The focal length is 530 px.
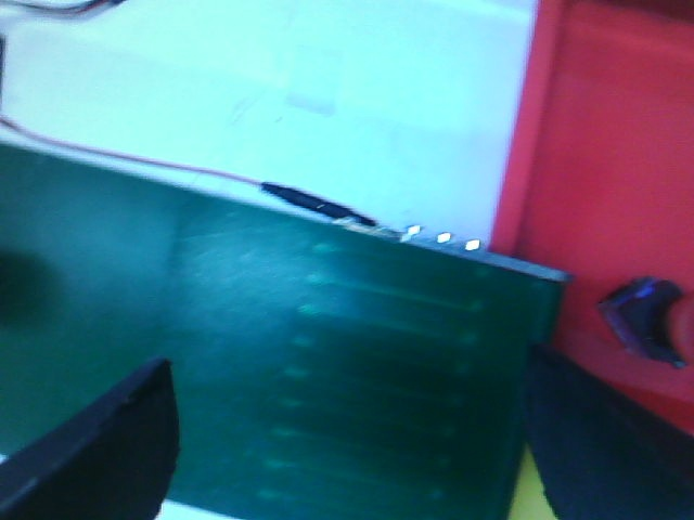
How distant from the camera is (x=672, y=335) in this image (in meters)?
0.242

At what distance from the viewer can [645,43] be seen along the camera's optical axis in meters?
0.310

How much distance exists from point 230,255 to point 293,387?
0.067 metres

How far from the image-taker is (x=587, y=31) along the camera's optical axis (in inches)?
12.22

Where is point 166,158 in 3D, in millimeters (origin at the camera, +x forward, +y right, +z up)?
(314, -103, 52)

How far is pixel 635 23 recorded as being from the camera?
1.012 ft

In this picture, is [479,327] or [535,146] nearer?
[479,327]

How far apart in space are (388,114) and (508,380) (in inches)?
6.34

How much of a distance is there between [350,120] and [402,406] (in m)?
0.162

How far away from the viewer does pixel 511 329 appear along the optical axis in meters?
0.242

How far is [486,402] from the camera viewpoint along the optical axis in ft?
0.797

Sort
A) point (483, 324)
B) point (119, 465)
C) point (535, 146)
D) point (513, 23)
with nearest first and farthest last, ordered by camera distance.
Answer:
point (119, 465) < point (483, 324) < point (535, 146) < point (513, 23)

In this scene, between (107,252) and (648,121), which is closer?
(107,252)

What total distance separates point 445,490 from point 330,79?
0.225 m

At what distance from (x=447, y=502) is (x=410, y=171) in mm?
173

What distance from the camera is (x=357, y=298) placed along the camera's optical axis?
0.244 m

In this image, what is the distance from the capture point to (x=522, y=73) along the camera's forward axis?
0.310 metres

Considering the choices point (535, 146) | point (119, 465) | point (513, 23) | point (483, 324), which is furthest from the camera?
point (513, 23)

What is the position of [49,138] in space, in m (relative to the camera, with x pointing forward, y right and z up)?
(0.316, -0.172, 0.064)

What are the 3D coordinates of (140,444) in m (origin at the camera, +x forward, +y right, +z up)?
(0.095, -0.036, -0.035)

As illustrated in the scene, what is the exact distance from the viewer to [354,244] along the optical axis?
24.3 cm

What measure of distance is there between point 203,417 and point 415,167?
17.6cm

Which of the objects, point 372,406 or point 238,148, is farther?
point 238,148
